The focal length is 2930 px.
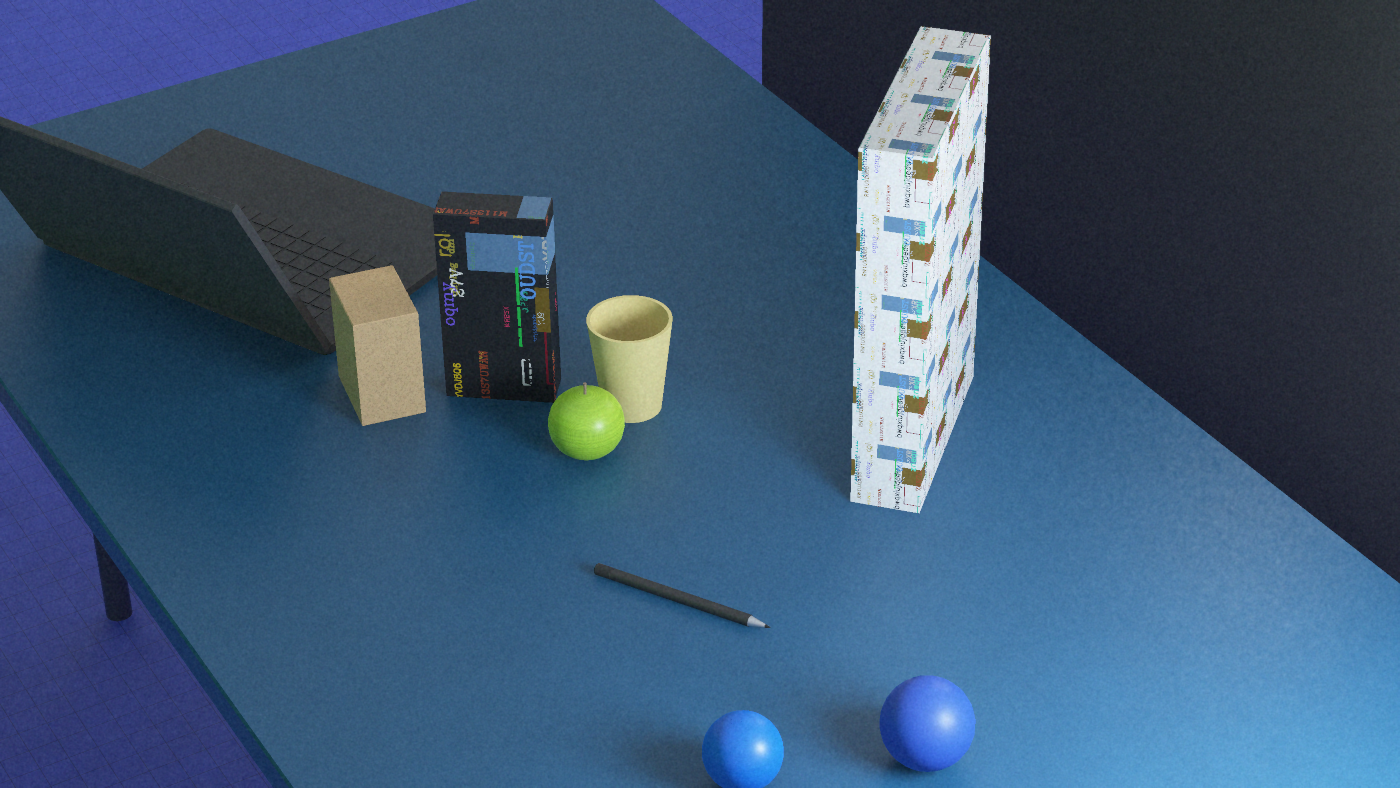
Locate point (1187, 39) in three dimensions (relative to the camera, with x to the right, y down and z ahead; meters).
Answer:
(0.428, -0.311, 2.568)

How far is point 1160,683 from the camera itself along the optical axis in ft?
6.963

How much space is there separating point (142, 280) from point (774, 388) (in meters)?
0.576

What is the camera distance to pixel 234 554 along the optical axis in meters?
2.259

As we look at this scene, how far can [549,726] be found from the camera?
2.092 meters

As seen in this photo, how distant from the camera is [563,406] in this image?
232.6cm

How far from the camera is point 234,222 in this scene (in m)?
2.321

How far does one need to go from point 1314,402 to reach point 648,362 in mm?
621

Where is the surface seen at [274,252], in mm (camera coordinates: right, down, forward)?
(-376, -125, 2590)

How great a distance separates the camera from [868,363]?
222.3cm

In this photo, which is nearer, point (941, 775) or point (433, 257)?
point (941, 775)

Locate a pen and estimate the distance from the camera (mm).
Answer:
(677, 596), 2198 mm

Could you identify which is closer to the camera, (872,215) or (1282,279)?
(872,215)

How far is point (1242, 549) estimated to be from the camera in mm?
2249

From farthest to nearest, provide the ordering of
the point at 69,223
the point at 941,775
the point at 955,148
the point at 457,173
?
the point at 457,173, the point at 69,223, the point at 955,148, the point at 941,775

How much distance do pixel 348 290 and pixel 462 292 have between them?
95 millimetres

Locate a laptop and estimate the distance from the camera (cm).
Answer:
(214, 231), 236.3 cm

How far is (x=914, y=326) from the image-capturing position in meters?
2.191

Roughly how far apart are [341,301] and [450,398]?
129mm
